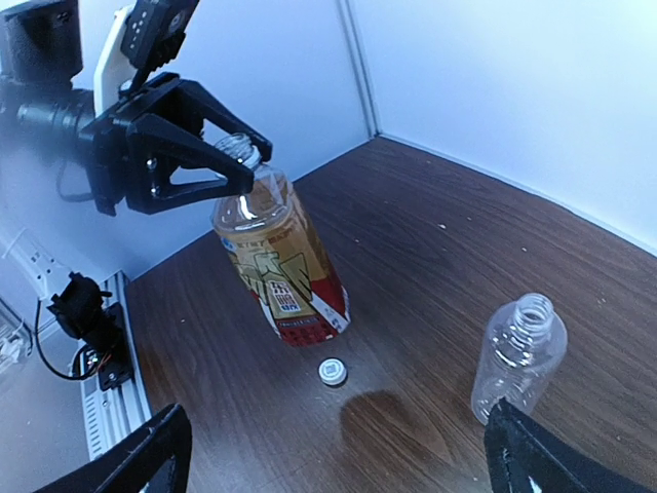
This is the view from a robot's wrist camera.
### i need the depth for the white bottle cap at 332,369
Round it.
0.39 m

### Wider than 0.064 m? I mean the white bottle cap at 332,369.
no

